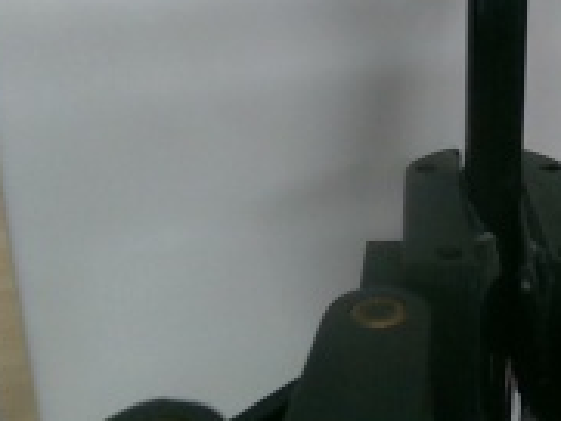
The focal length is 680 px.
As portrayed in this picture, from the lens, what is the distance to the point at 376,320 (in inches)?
2.85

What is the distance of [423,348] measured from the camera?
2.66 inches

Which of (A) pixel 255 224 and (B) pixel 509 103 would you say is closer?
(B) pixel 509 103

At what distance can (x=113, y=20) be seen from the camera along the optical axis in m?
0.17

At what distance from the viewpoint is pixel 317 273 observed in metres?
0.19

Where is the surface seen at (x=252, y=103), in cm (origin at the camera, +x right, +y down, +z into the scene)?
(-0.6, -2.8, 17.6)

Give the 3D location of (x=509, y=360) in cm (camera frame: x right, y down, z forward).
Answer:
(3.1, 2.0, 8.8)

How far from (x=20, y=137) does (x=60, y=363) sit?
6.4 centimetres

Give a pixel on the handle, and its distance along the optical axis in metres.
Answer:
(497, 26), 0.080 metres

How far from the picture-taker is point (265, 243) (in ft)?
0.62

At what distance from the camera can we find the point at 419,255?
0.08 meters

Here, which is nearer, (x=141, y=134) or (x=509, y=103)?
(x=509, y=103)

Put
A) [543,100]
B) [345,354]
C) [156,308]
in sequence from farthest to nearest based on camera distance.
1. [156,308]
2. [543,100]
3. [345,354]

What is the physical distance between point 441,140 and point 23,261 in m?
0.12

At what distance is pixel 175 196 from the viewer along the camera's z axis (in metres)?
0.19

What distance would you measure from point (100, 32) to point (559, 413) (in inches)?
5.54

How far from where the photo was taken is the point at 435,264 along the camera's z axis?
77mm

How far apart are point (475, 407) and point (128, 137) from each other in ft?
0.41
